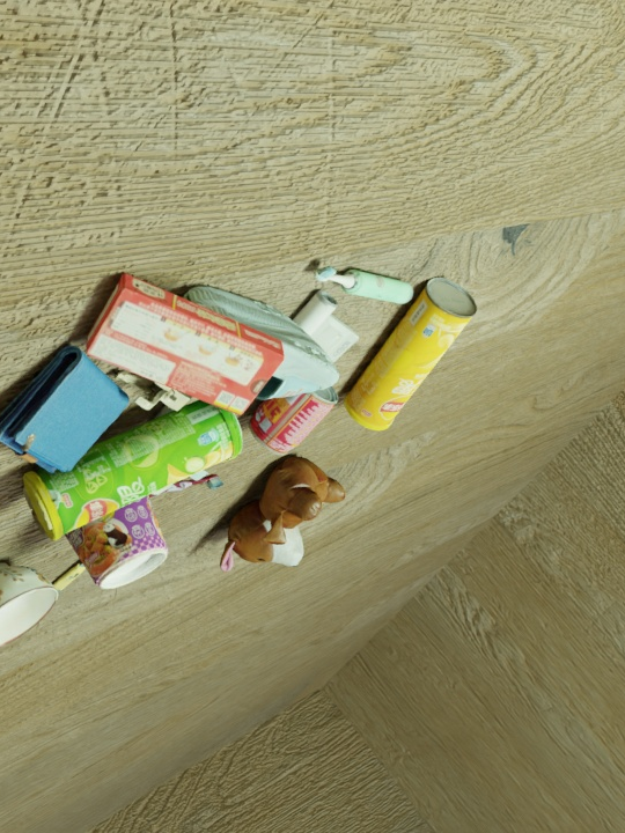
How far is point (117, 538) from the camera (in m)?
1.08
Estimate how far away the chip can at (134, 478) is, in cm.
105.0
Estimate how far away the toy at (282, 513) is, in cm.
151.1
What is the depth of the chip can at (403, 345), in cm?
134.9
